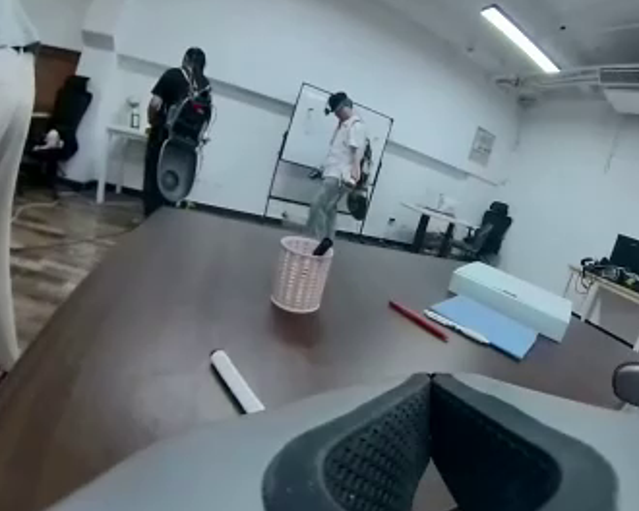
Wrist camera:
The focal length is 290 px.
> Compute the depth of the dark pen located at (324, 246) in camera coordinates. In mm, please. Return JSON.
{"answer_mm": 445}
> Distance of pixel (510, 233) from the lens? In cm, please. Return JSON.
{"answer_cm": 381.7}
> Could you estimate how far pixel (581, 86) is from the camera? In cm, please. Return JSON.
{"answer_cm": 244.8}
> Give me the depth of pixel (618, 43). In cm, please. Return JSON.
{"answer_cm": 156.5}
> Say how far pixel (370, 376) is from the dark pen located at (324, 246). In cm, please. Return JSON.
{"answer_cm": 19.5}
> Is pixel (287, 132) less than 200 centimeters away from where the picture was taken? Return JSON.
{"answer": false}
